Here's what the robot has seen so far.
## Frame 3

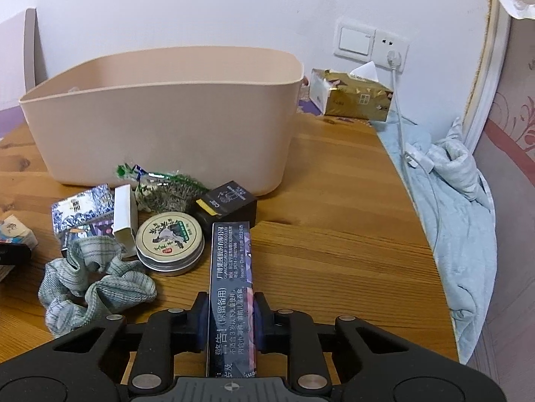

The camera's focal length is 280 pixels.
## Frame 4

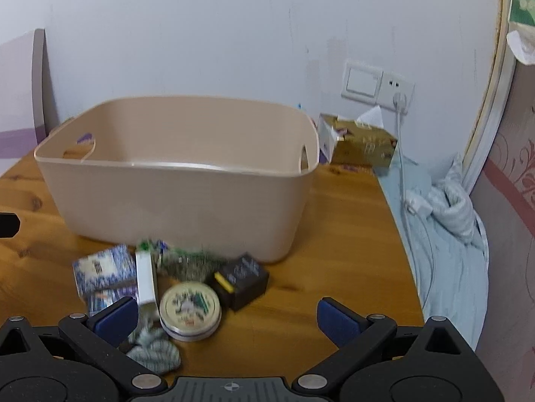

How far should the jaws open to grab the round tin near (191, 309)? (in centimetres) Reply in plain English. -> For the round tin near (191, 309), the width is 5.3 centimetres.
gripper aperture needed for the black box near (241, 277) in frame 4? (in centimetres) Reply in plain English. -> The width across the black box near (241, 277) in frame 4 works out to 4.9 centimetres.
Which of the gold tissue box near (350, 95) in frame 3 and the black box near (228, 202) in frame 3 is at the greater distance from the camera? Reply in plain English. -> When the gold tissue box near (350, 95) in frame 3 and the black box near (228, 202) in frame 3 are compared by camera distance, the farther is the gold tissue box.
